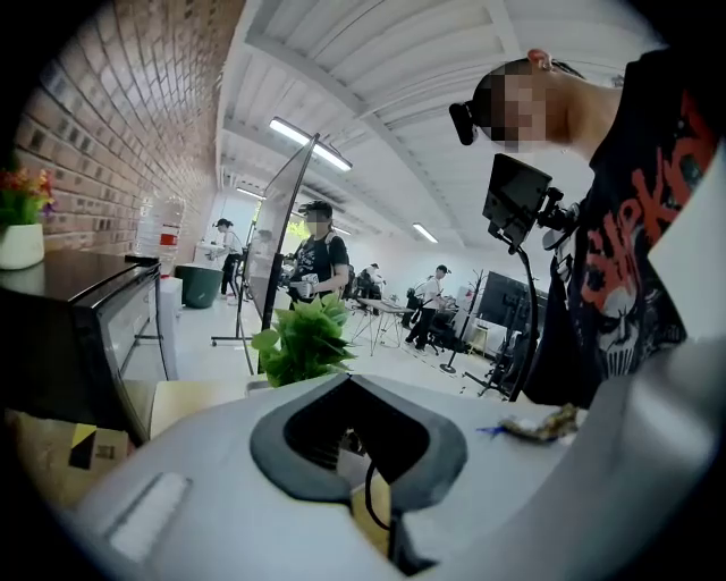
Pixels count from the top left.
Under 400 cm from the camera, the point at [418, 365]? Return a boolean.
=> true
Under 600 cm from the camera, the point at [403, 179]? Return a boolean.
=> true
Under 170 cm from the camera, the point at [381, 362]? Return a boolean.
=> false
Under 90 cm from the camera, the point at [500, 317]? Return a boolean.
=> false
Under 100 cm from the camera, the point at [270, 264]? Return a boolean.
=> true
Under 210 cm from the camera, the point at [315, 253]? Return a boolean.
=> true
